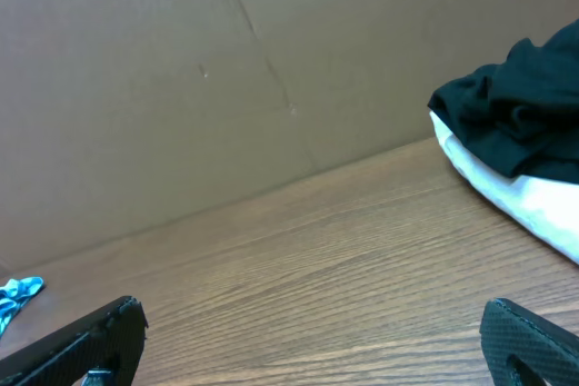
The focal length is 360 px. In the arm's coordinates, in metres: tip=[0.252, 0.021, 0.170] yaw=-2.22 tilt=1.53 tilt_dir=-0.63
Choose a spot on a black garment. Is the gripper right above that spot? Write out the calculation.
Black garment: pixel (558, 114)
Going straight down, the gripper lands: below the image
Error right in the image ~ 0.176 m
Error up in the image ~ 0.211 m
Image right, in the arm's axes = (cos(yaw), sin(yaw)) = (cos(-2.22), sin(-2.22)) = (-0.605, -0.797)
Image up, in the arm's axes = (-sin(yaw), cos(yaw)) = (0.797, -0.605)
Move = error right * image right + error up * image up = 0.176 * (-0.605, -0.797) + 0.211 * (0.797, -0.605) = (0.062, -0.268) m
Goal = tip + move = (0.252, 0.021) + (0.062, -0.268) = (0.314, -0.247) m
Length of the move = sqrt(0.062**2 + (-0.268)**2) = 0.275 m
Lined up (within 0.02 m)? 0.275 >= 0.02, so no
